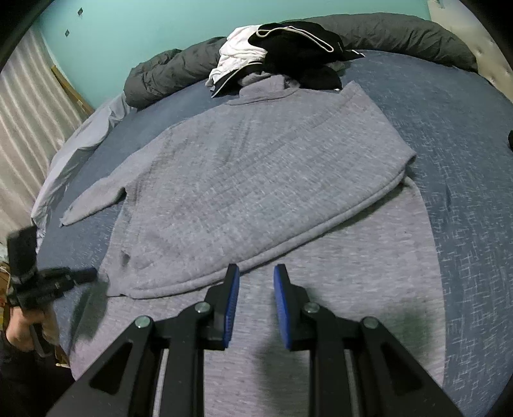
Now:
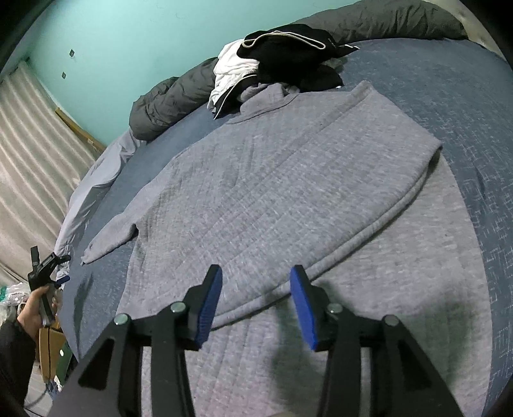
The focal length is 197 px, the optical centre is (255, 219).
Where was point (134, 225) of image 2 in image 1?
[123, 188]
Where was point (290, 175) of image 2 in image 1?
[279, 162]
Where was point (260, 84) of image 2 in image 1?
[263, 72]
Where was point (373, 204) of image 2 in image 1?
[348, 197]
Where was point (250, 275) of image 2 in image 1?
[236, 241]
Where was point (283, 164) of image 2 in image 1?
[274, 153]
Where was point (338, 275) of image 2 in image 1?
[311, 248]
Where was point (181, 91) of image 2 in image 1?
[182, 64]
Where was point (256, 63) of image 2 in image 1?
[264, 52]
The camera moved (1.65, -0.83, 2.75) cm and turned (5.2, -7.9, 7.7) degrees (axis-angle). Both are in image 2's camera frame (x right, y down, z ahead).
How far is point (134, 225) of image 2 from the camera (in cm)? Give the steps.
In image 1: (123, 188)
Lens distortion: too large to triangulate
Depth by eye ≈ 35.5 cm
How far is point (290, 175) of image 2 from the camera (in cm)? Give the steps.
In image 1: (279, 162)
Lens distortion: small
Without the rotation = (279, 162) rotated by (-5.2, 7.9, -7.7) degrees = (299, 175)
Shift in x = 299 - 290 = 9 px, too small to triangulate
Depth by eye ≈ 21.6 cm
